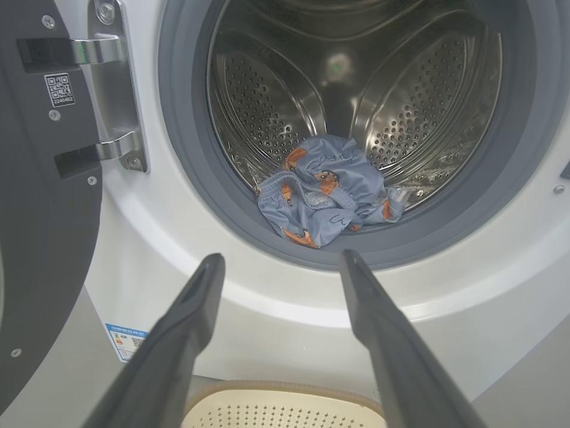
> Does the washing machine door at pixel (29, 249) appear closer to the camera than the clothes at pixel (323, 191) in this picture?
Yes.
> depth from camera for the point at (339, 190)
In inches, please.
13.7 inches from the camera.
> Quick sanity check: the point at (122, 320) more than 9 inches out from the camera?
Yes.
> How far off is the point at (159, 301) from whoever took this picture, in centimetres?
That's 34.6 centimetres.
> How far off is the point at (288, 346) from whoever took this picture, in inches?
14.7 inches, roughly.
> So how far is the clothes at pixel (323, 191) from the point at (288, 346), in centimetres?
approx 20.2 centimetres
